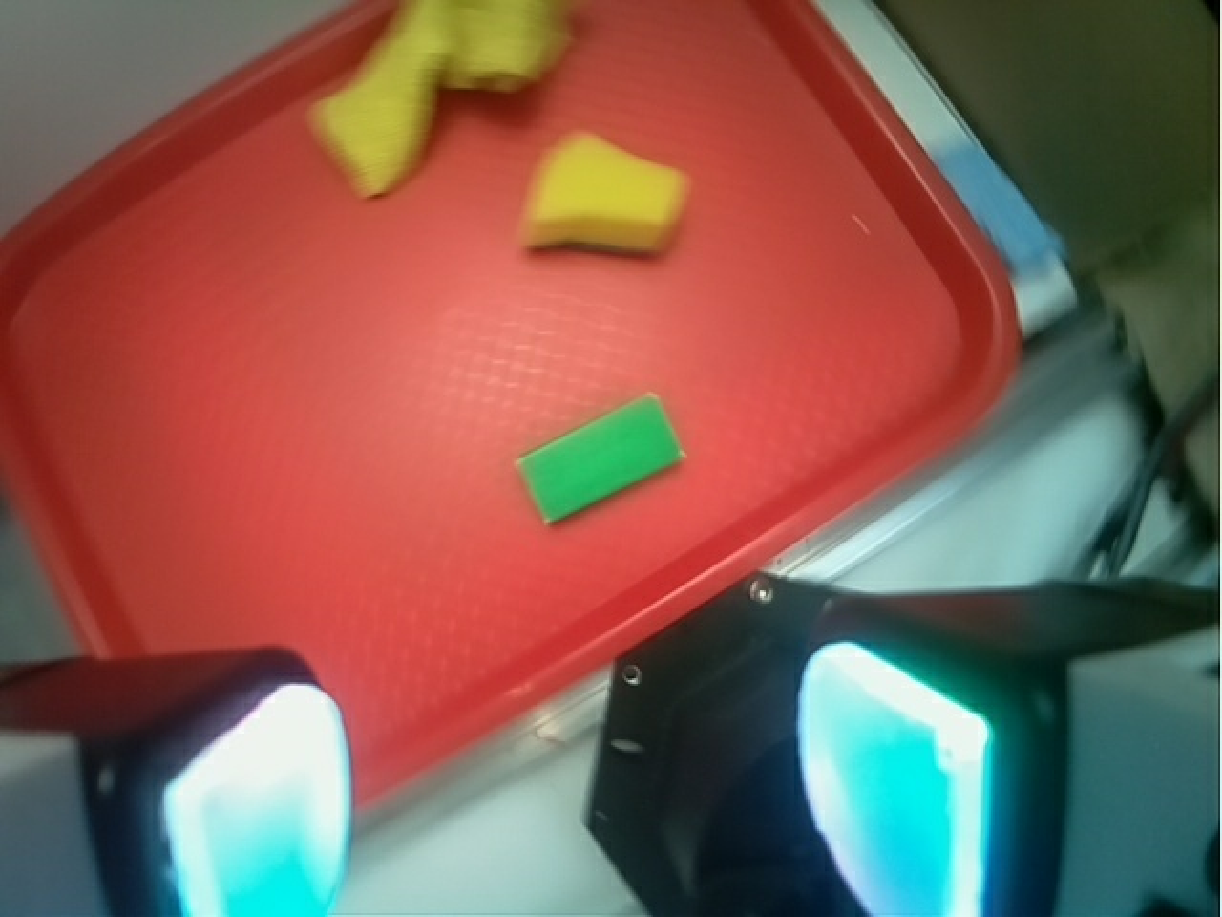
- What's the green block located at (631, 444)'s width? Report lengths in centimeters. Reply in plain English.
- Edge to edge, the green block located at (631, 444) spans 2.9 centimeters.
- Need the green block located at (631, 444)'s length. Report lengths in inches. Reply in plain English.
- The length of the green block located at (631, 444) is about 2.4 inches.
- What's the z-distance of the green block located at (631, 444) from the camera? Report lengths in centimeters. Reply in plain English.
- The camera is separated from the green block located at (631, 444) by 25.2 centimeters.
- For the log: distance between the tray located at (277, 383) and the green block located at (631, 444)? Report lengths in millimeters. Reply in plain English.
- The direct distance between the tray located at (277, 383) and the green block located at (631, 444) works out to 155 millimeters.
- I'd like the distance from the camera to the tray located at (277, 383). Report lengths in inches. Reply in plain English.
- Looking through the camera, the tray located at (277, 383) is about 10.6 inches away.
